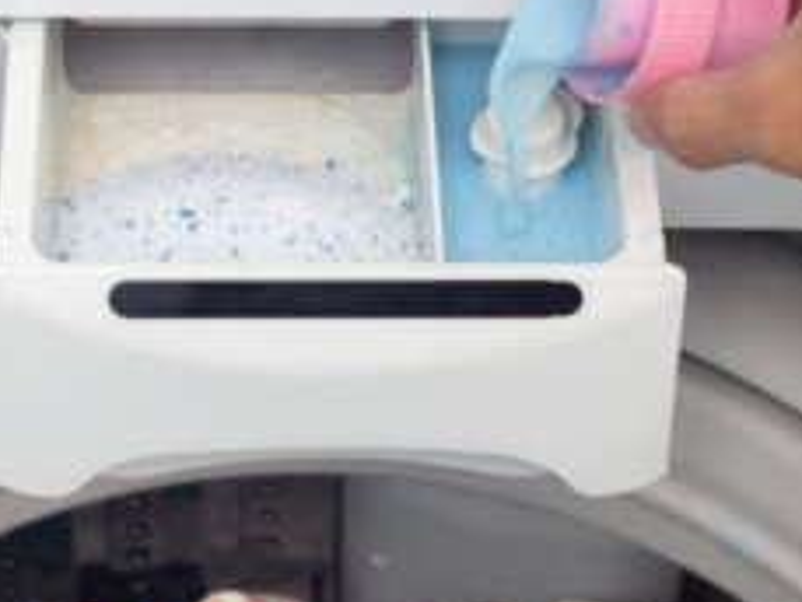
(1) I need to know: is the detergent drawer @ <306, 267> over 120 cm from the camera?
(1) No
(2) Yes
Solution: (1) No
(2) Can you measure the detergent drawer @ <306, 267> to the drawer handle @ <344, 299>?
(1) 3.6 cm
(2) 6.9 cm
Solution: (1) 3.6 cm
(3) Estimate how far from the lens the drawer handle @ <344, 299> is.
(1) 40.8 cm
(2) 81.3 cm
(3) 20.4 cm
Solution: (2) 81.3 cm
